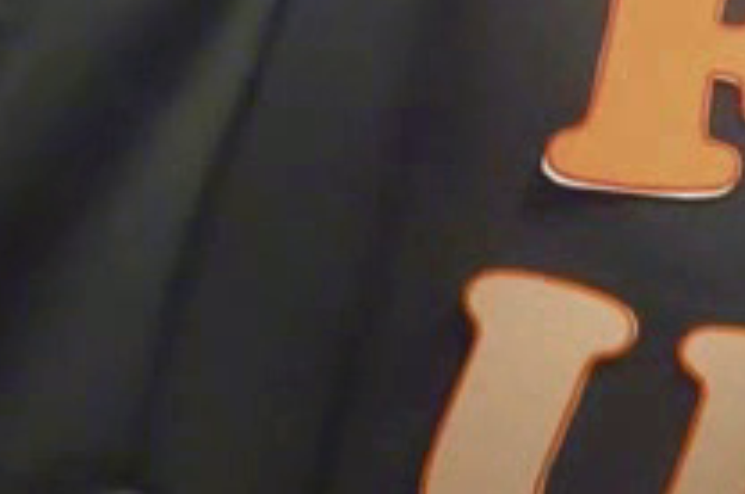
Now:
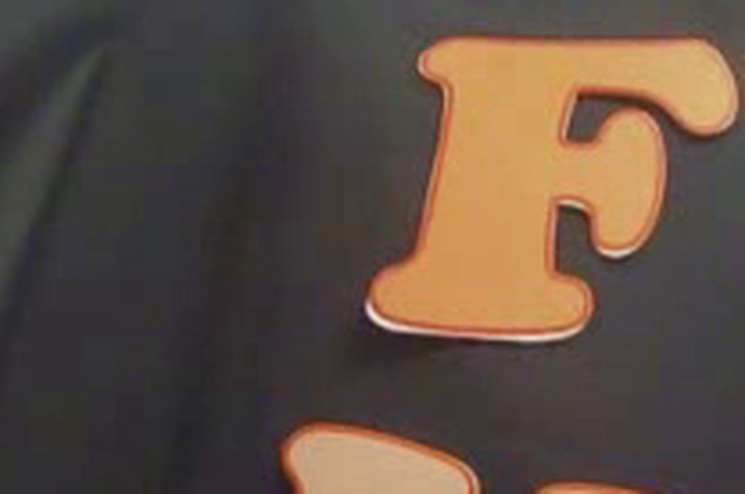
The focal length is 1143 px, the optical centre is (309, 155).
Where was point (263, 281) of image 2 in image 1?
[447, 142]
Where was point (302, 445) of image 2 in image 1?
[481, 288]
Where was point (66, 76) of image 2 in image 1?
out of view
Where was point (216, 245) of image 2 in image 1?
[406, 112]
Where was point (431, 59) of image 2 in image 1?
out of view
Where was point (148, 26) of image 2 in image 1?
out of view
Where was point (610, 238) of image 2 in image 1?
out of view
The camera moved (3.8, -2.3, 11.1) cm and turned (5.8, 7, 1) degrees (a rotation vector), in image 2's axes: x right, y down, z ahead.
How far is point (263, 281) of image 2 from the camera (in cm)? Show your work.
Same point in image 1: (447, 142)
Lens distortion: too large to triangulate
Depth ≈ 92.7 cm
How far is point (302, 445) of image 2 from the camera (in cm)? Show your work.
Same point in image 1: (481, 288)
Lens distortion: too large to triangulate
Depth ≈ 85.1 cm
